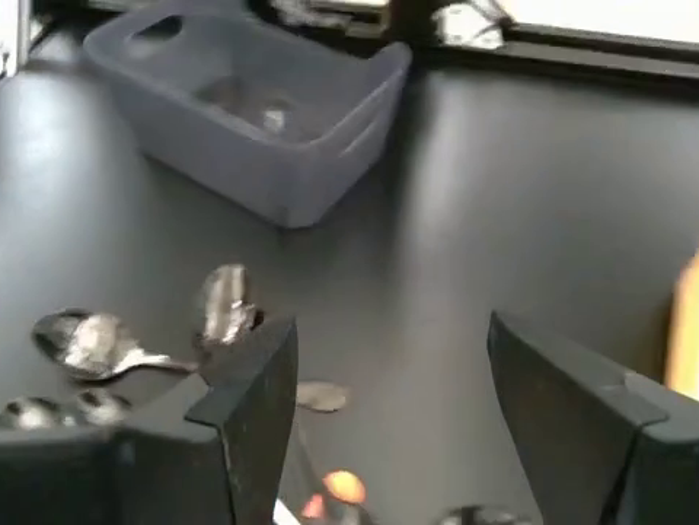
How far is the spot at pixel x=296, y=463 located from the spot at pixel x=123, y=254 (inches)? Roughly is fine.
My estimate is 7 in.

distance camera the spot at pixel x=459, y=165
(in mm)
That's 414 mm.

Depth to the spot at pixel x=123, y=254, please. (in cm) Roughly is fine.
33 cm or so.

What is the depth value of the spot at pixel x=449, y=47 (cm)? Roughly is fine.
50 cm.

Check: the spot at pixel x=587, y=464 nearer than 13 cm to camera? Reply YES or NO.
YES

